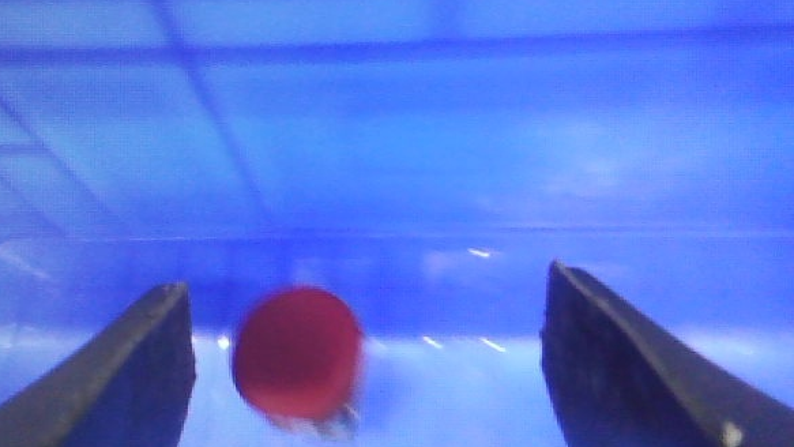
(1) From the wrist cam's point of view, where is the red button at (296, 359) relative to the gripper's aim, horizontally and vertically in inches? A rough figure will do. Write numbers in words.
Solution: one inch left and two inches down
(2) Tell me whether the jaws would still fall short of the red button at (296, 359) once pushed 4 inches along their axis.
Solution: nope
